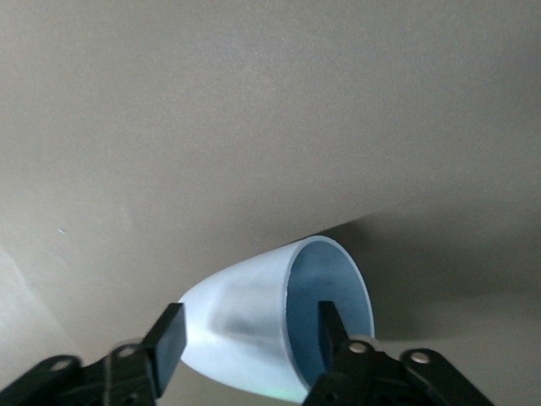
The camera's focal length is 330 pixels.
Q: Quick one: depth of the spot at x=385, y=74? Give it in cm. Digits only.
A: 14.3
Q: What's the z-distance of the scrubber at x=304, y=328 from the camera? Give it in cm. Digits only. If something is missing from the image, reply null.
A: null
